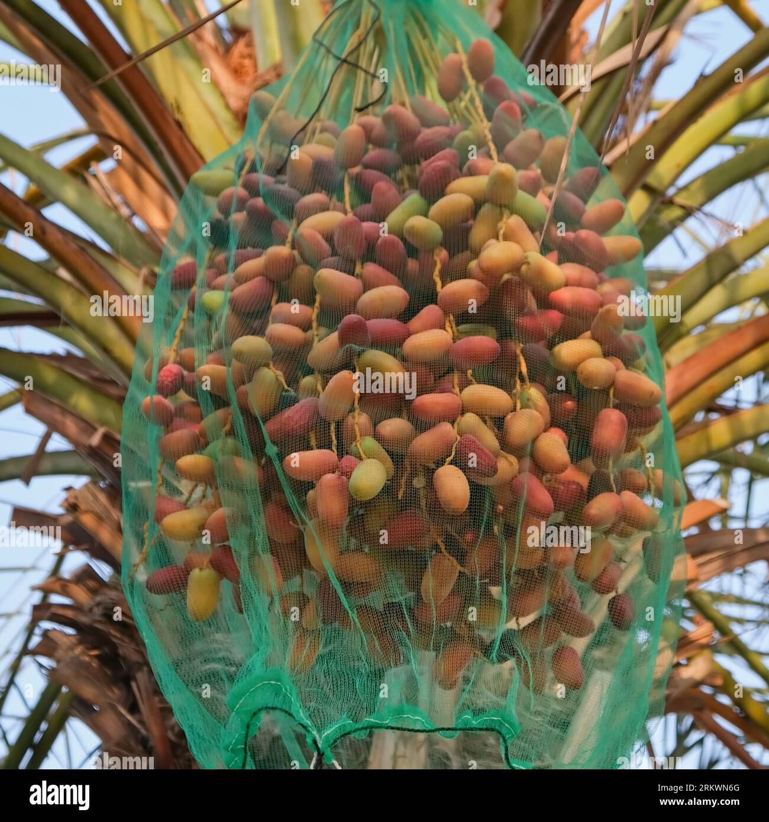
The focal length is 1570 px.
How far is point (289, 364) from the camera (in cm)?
123.8
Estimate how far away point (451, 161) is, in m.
1.25
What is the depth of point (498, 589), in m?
1.23
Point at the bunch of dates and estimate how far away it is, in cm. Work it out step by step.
Pixel: (409, 390)
Edge pixels: (390, 103), (443, 686)
Size in the image = √((443 − 390)² + (686 − 103)²) = 585 px
Physical size ≈ 46.0 cm
Depth = focal length × physical size / size in the image = 1570 × 46.0 / 585 = 123.5 cm
